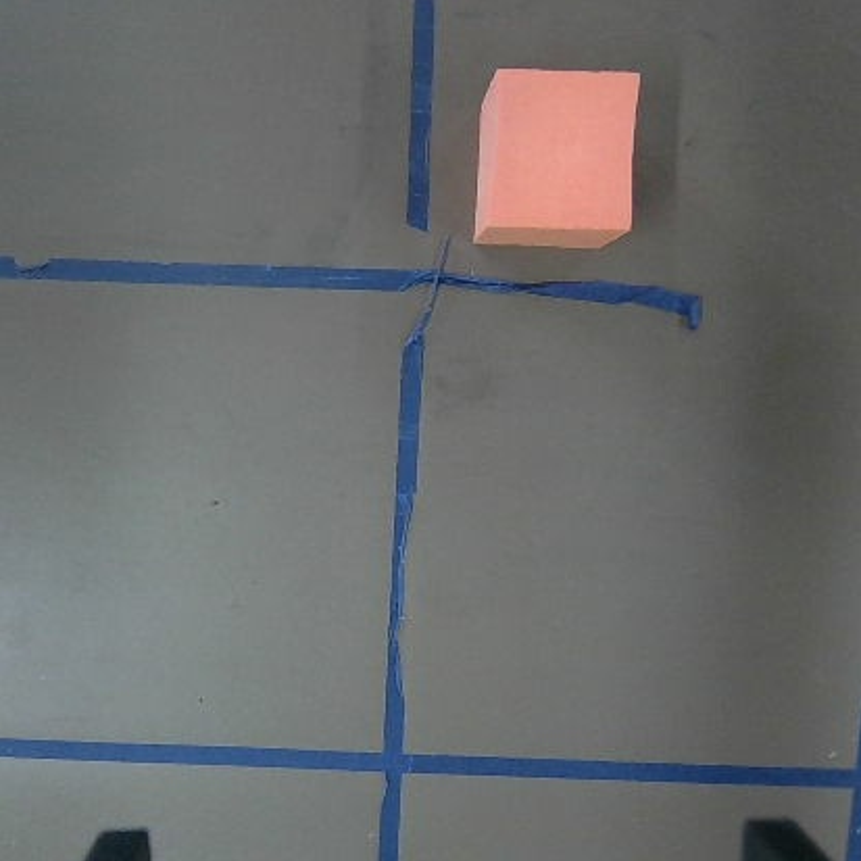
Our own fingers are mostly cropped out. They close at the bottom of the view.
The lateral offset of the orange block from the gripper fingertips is 6 cm to the right.
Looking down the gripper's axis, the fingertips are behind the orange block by 25 cm.
